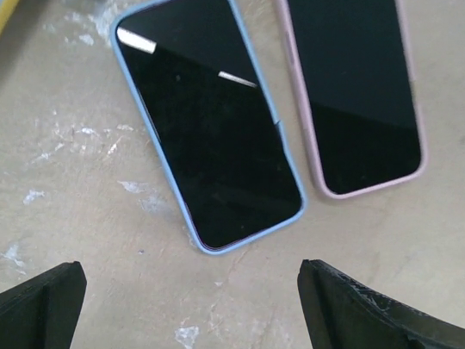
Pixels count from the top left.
### Along the approach vector, what's the offset from the TCP to the light blue case seen at (235, 246)?
56 mm.

### does the tool need to go right to center on the light blue case seen at (235, 246)
Yes.

### Is the pink-cased phone seen at (387, 184) left or right of the gripper, and by how much?
121 mm right.

